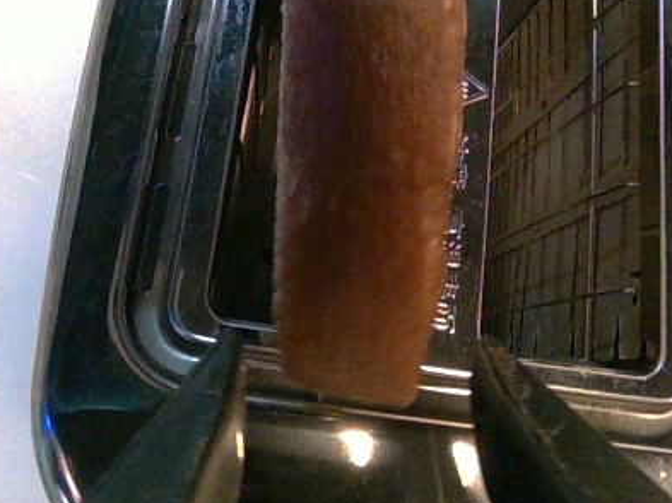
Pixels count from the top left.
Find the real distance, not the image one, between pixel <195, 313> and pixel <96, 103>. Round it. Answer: roughly 0.05 m
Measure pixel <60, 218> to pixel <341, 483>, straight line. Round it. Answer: It's about 0.07 m.
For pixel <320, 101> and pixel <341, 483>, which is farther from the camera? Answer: Pixel <341, 483> is further.
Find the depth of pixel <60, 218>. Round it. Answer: Maybe 0.13 m.
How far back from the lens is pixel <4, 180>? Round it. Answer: Around 0.31 m.
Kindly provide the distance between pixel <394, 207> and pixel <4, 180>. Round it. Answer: Approximately 0.28 m.
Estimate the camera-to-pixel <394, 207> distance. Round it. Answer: It's roughly 0.08 m from the lens.
